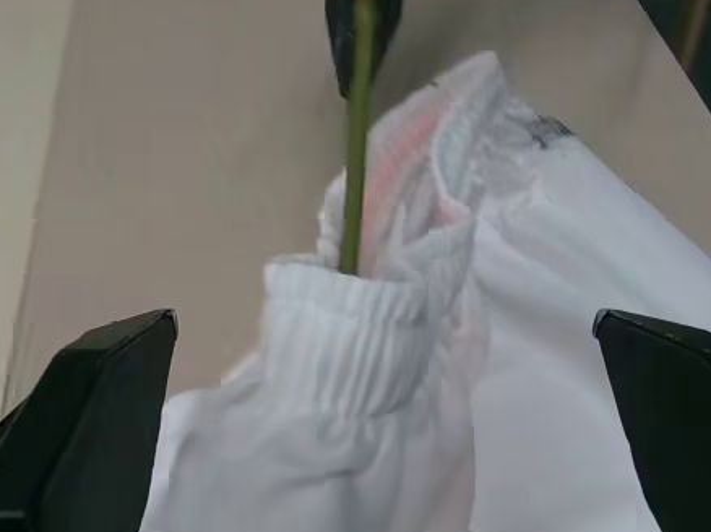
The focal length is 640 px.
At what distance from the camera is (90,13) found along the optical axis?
50.9cm

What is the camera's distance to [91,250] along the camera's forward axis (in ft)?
1.19

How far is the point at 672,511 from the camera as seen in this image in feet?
0.28

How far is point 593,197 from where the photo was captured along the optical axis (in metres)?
0.30

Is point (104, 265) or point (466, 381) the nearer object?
point (466, 381)

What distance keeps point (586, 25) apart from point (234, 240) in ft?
0.77

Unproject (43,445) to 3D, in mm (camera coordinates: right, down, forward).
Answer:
(-32, 18, 63)

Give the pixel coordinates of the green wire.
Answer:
(359,119)

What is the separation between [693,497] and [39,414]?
0.257 feet

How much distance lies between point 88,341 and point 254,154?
303 millimetres

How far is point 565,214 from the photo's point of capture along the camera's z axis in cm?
29.7

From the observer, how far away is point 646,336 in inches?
3.66

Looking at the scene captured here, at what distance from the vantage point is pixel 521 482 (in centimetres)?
24.1

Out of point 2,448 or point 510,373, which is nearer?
point 2,448

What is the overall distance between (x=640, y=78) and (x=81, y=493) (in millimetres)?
355

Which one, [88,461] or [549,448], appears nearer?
[88,461]

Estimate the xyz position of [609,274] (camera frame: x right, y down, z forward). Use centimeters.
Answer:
(10.8, 0.4, 27.8)

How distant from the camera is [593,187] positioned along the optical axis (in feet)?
0.98
